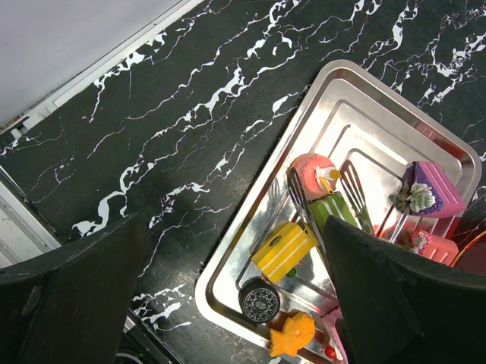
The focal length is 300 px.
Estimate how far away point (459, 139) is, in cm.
38.1
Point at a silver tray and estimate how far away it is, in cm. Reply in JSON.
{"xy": [350, 117], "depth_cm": 36.9}
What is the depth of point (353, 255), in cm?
11.0
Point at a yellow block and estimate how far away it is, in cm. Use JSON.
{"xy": [282, 250], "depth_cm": 32.4}
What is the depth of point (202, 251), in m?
0.339
